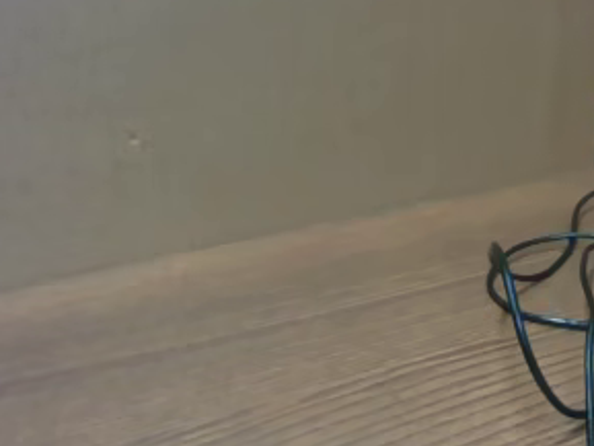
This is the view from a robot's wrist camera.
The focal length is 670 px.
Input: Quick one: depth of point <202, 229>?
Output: ~63.8 centimetres
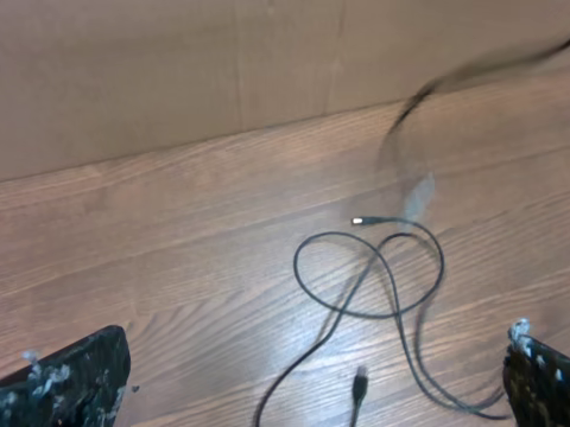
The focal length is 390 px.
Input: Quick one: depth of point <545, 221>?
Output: ~60.5 centimetres
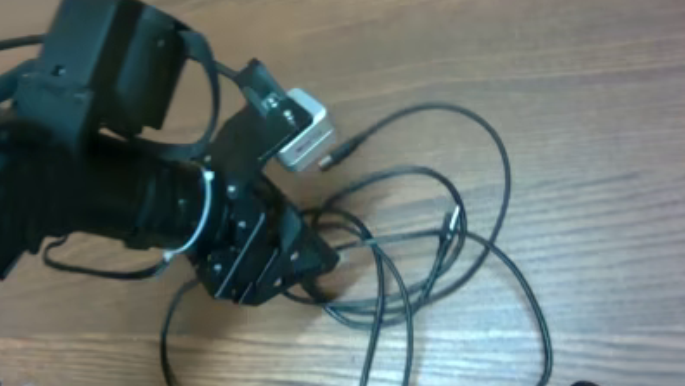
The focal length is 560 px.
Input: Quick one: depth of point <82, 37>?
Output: ~24.9 centimetres
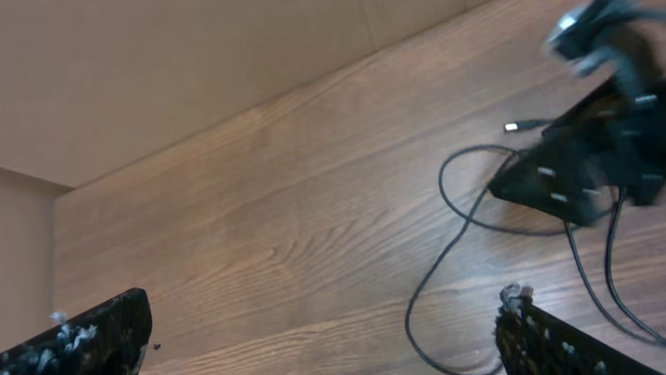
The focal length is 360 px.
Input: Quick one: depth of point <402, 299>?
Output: ~47.4 centimetres
